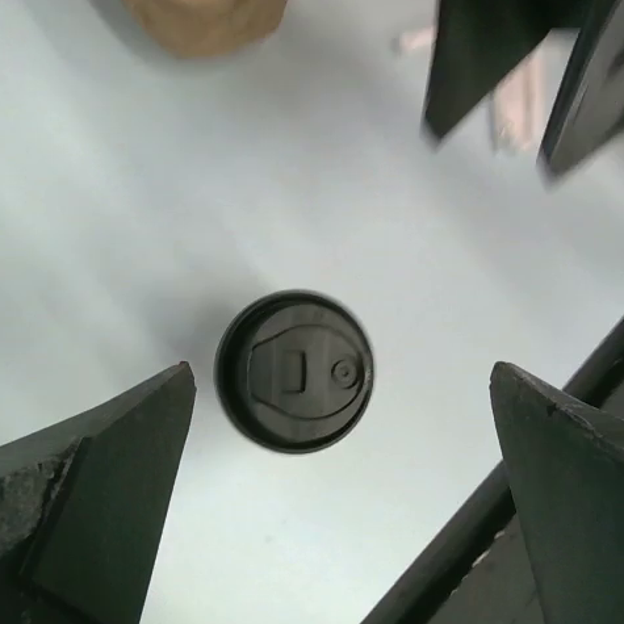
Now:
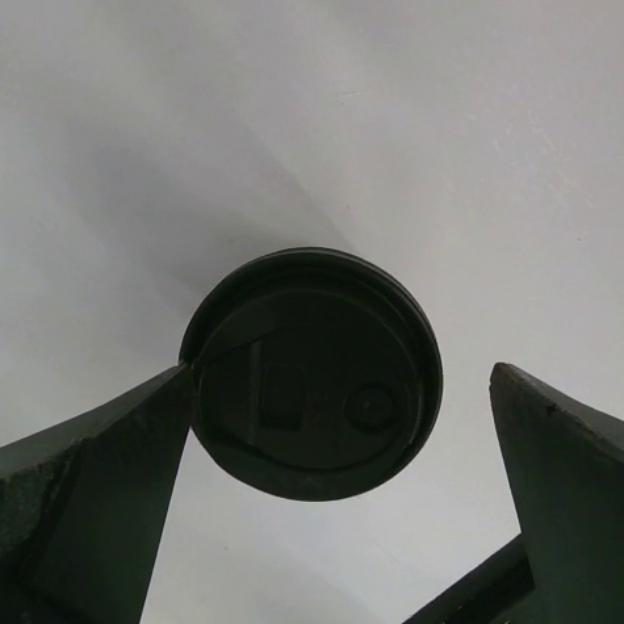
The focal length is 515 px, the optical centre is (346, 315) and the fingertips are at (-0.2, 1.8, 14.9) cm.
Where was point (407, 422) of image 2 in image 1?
[364, 380]
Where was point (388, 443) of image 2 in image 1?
[355, 394]
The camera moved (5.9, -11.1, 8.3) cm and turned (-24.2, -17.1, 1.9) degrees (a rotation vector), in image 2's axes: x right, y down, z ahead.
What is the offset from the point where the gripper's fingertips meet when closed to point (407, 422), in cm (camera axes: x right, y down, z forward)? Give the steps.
Match in image 1: (364, 380)
Lens distortion: small
Without the rotation = (364, 380) rotated by (24.2, 17.1, -1.9) degrees = (529, 149)
Parallax in y = 149 - 422 = -273 px
Pixels from centre = 149 - 315 = -166 px
Depth = (focal length * move down - pixels from centre * move ahead) / parallax = (515 * (-11.1) - (-166) * 8.3) / (-273) = (-5716.5 - (-1377.8)) / (-273) = -4338.7 / (-273) = 15.9 cm
Right of the camera = (x - centre x) * depth / focal length = (407 - 346) * 15.9 / 515 = 1.9 cm
Down from the camera = (y - centre y) * depth / focal length = (422 - 315) * 15.9 / 515 = 3.3 cm
From the fingertips = (right, down, depth) - fingertips = (1.9, 3.3, 15.9) - (-0.2, 1.8, 14.9) = (2.1, 1.5, 1.0) cm
Would closing now pinch that exact spot? maybe
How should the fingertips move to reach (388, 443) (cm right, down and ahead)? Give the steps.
Match in image 1: (355, 394)
Lens distortion: small
Without the rotation = (355, 394) rotated by (24.2, 17.1, -1.9) degrees = (518, 166)
Parallax in y = 166 - 443 = -277 px
Pixels from centre = 166 - 315 = -149 px
Depth = (focal length * move down - pixels from centre * move ahead) / parallax = (515 * (-11.1) - (-149) * 8.3) / (-277) = (-5716.5 - (-1236.7)) / (-277) = -4479.8 / (-277) = 16.2 cm
Right of the camera = (x - centre x) * depth / focal length = (388 - 346) * 16.2 / 515 = 1.3 cm
Down from the camera = (y - centre y) * depth / focal length = (443 - 315) * 16.2 / 515 = 4.0 cm
From the fingertips = (right, down, depth) - fingertips = (1.3, 4.0, 16.2) - (-0.2, 1.8, 14.9) = (1.5, 2.2, 1.3) cm
Would closing now pinch that exact spot? no
